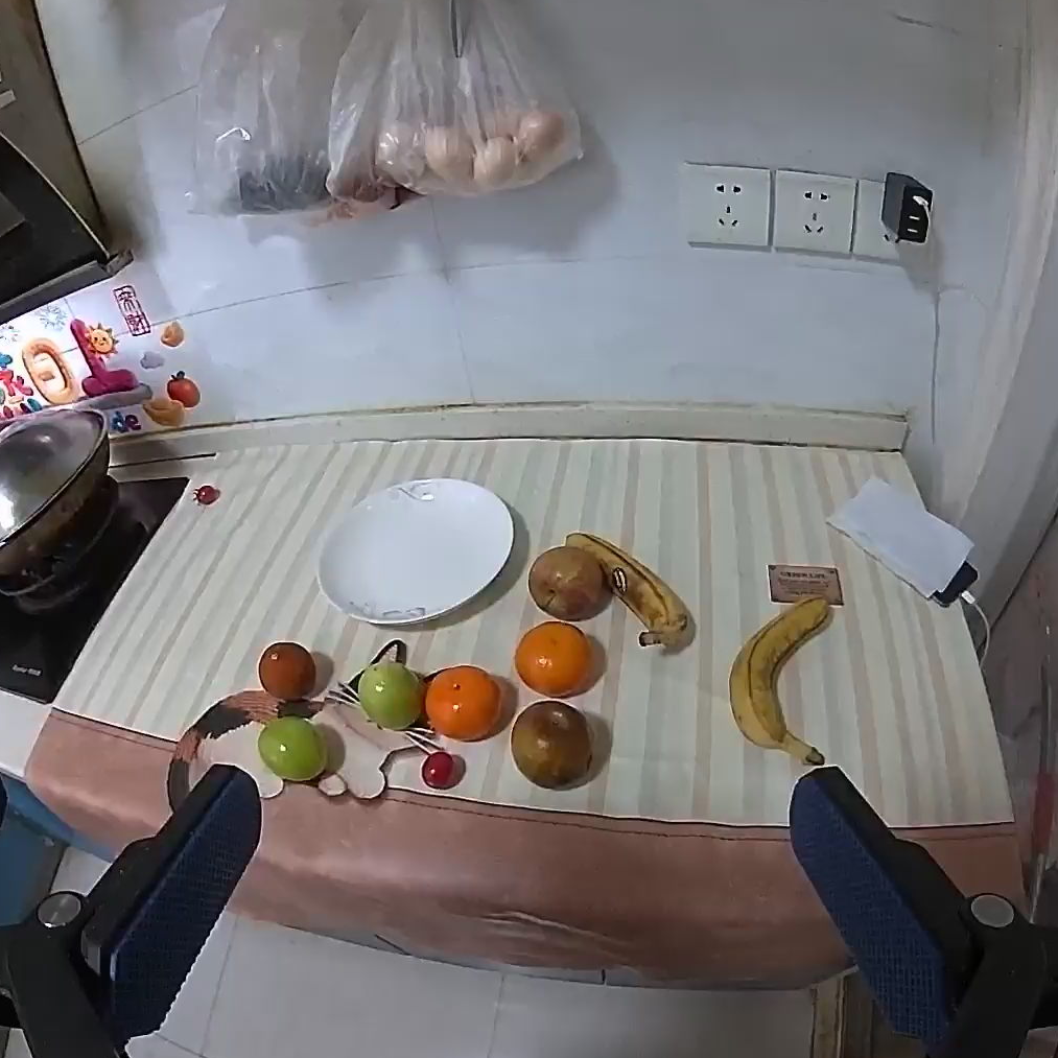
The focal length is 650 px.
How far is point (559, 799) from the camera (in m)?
0.482
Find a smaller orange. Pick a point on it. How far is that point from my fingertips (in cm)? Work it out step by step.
Where the fingertips would meet: at (527, 765), depth ~ 12.9 cm
Smaller orange: at (554, 653), depth ~ 52.3 cm
Ahead = object depth - fingertip depth = 52.3 - 12.9 = 39.4 cm
Right of the fingertips ~ 2.5 cm
Down from the fingertips ~ 1.7 cm
Distance = sqrt(ahead**2 + right**2 + down**2) = sqrt(39.4**2 + 2.5**2 + 1.7**2) = 39.5 cm
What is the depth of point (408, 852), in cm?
46.6
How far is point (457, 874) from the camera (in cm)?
45.0
